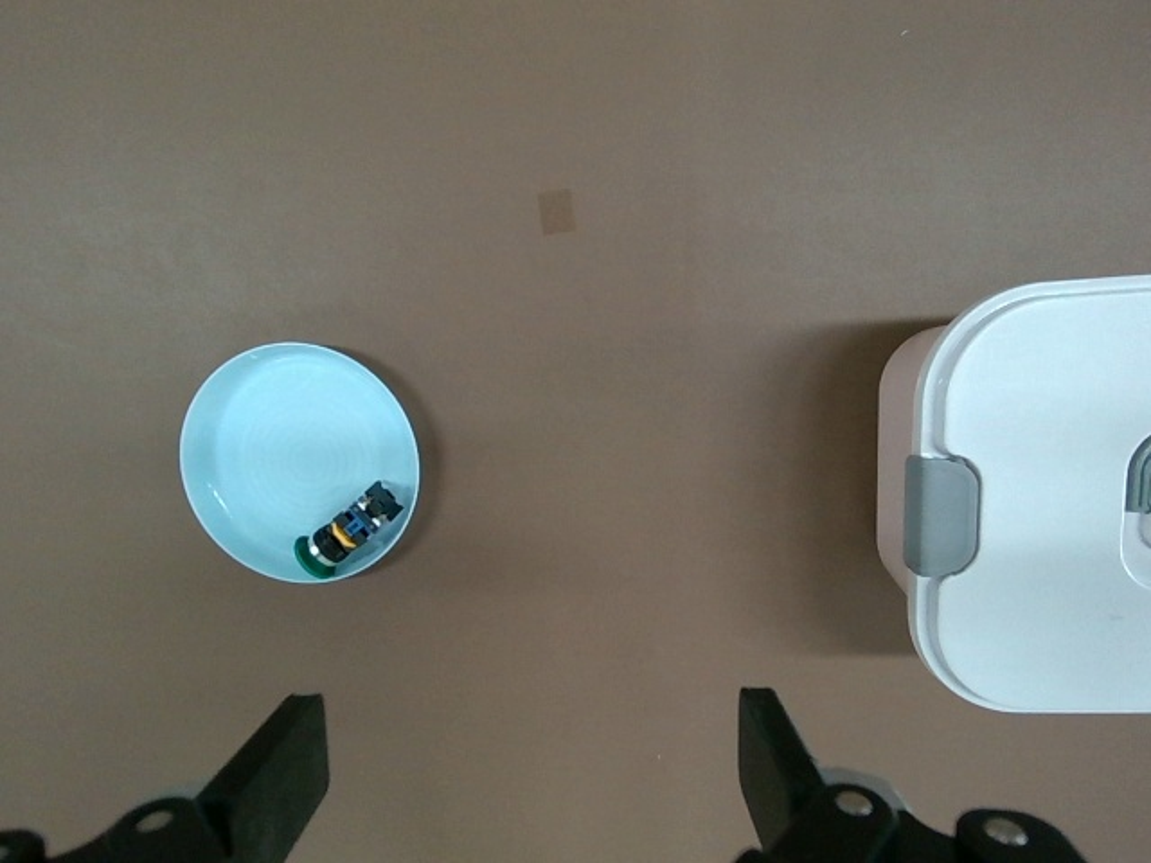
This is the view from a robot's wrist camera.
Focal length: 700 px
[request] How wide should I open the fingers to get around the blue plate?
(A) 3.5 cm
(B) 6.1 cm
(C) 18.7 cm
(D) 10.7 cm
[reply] C
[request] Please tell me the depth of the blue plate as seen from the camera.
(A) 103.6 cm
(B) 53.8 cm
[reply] B
